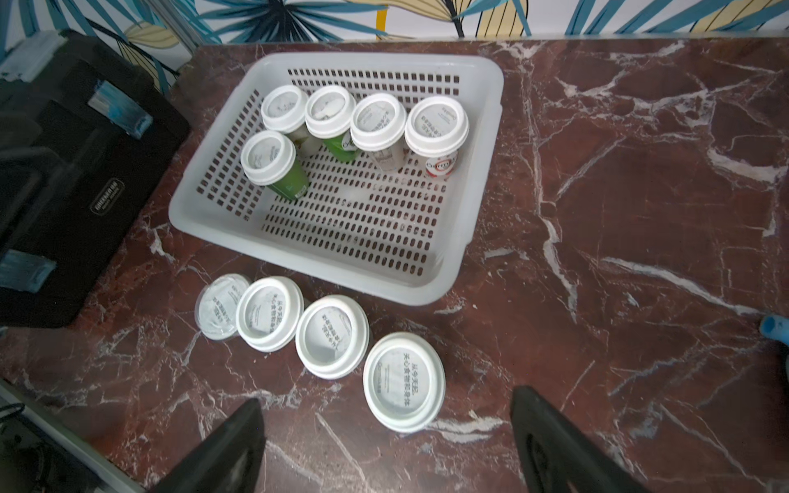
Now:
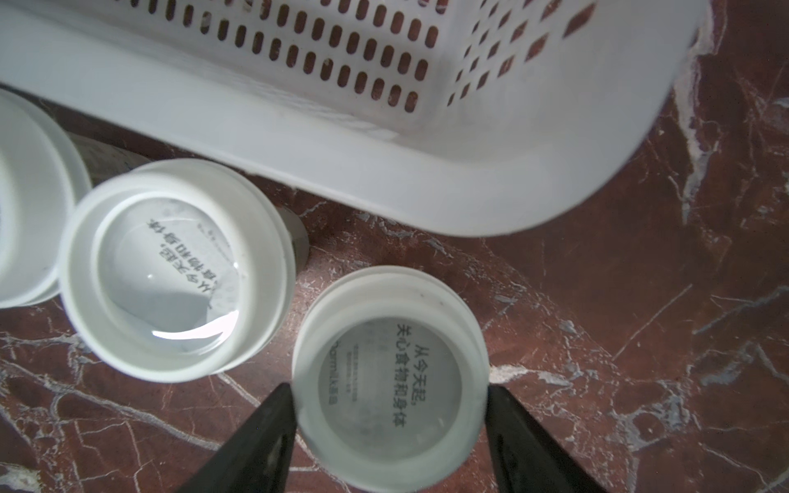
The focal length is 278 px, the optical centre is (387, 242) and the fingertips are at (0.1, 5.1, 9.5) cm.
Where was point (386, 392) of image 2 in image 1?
[401, 388]
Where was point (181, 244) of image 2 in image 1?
[330, 324]
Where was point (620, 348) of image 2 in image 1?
[561, 405]
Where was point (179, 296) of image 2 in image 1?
[324, 348]
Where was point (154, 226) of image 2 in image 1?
[323, 317]
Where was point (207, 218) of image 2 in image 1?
[342, 312]
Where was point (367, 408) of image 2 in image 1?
[393, 395]
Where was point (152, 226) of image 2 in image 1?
[323, 317]
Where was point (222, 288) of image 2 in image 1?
[341, 342]
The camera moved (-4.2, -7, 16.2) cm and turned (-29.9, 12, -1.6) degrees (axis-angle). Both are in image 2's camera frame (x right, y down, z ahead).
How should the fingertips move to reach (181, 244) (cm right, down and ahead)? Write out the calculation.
Match in image 1: (330, 324)
Lens distortion: small
With the camera's turn undone = (330, 324) rotated by (29.9, -12, 1.6) degrees = (265, 173)
Parallax in x = 265 - 181 = 84 px
Pixels from centre = 265 - 387 = -122 px
Depth = (focal length × move right - pixels from centre × move ahead) / parallax = (278 × (-4.2) - (-122) × 16.2) / 84 = (-1167.6 - (-1976.4)) / 84 = 808.8 / 84 = 9.6 cm
Right of the camera = (x - centre x) × depth / focal length = (181 - 387) × 9.6 / 278 = -7.1 cm
Down from the camera = (y - centre y) × depth / focal length = (244 - 242) × 9.6 / 278 = 0.1 cm
Offset = (right, down, depth) - fingertips = (-7.1, 0.1, 9.6) - (0.1, 5.1, 9.5) = (-7.2, -5.0, 0.1) cm
Between the fingers? no
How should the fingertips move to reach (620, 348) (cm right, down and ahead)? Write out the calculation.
Match in image 1: (561, 405)
Lens distortion: small
With the camera's turn undone = (561, 405) rotated by (29.9, -12, 1.6) degrees = (469, 241)
Parallax in x = 469 - 620 = -151 px
Pixels from centre = 469 - 387 = 82 px
Depth = (focal length × move right - pixels from centre × move ahead) / parallax = (278 × (-4.2) - 82 × 16.2) / (-151) = (-1167.6 - 1328.4) / (-151) = -2496 / (-151) = 16.5 cm
Right of the camera ≈ 13.9 cm
Down from the camera ≈ 5.9 cm
Offset = (right, down, depth) - fingertips = (13.9, 5.9, 16.5) - (0.1, 5.1, 9.5) = (13.8, 0.8, 7.0) cm
Between the fingers? no
